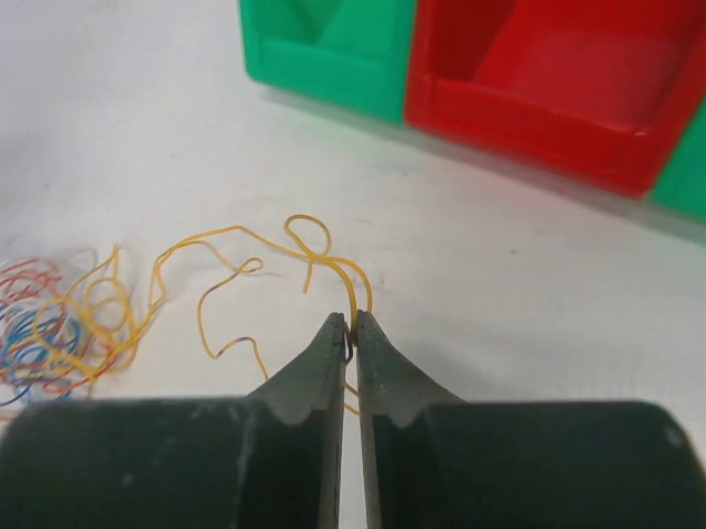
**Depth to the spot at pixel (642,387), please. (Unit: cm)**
18.2 cm

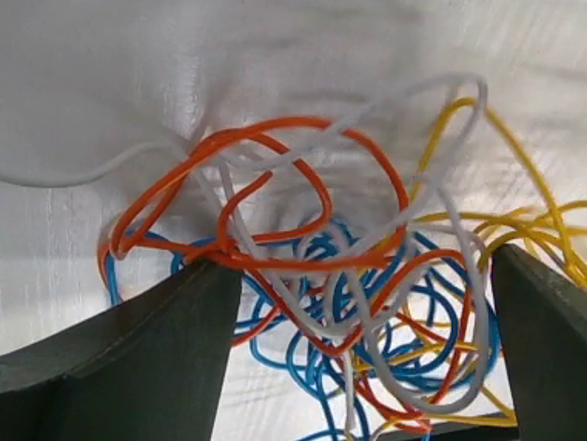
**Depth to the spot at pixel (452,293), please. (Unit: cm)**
17.3 cm

